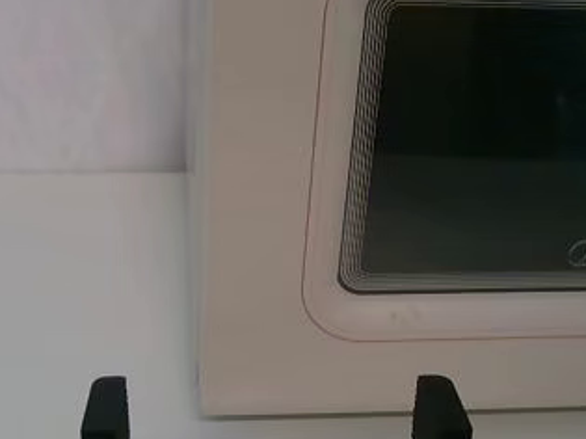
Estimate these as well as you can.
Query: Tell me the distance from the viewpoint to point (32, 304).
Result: About 16.3 inches
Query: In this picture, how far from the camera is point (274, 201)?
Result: About 10.8 inches
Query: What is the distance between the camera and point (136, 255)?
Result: About 18.4 inches
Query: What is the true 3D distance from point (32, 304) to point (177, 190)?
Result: About 6.4 inches
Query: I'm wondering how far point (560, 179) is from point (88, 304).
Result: About 10.3 inches
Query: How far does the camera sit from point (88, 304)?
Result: About 16.6 inches
